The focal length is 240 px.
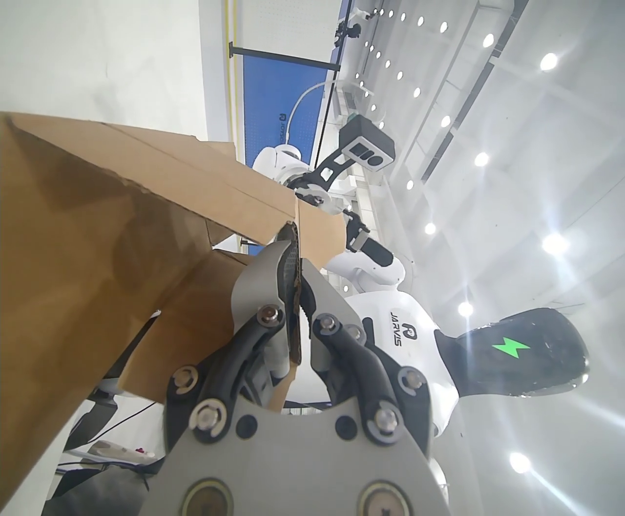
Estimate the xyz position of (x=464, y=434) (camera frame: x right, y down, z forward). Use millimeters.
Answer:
(2802, 2901, 3698)

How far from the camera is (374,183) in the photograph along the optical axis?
21.976 ft

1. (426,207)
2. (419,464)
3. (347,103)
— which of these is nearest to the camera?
(419,464)

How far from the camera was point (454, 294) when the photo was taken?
4389mm

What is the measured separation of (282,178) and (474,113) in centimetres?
597.5

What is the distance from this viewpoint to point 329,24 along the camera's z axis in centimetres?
215.4

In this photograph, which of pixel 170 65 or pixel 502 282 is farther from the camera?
pixel 502 282

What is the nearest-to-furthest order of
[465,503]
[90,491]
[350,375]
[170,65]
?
[350,375], [170,65], [90,491], [465,503]

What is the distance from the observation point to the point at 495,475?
3.156m

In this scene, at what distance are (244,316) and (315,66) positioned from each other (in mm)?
3170

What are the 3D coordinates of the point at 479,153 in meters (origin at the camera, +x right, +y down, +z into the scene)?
(3.468, -2.086, 4.293)

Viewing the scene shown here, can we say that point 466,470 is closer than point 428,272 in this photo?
Yes

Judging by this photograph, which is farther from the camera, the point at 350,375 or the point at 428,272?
the point at 428,272

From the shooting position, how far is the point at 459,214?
4603 millimetres

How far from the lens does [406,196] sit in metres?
5.733

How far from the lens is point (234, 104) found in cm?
275.8

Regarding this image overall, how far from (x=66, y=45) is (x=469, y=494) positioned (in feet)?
19.357

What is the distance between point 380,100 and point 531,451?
807.8 centimetres

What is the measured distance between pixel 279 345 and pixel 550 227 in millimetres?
5107

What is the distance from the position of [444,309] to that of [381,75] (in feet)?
20.904

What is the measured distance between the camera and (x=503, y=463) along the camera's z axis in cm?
313.6

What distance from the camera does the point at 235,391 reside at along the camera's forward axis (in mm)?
66

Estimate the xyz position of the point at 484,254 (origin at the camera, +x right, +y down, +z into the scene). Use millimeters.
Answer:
(3365, -147, 4098)
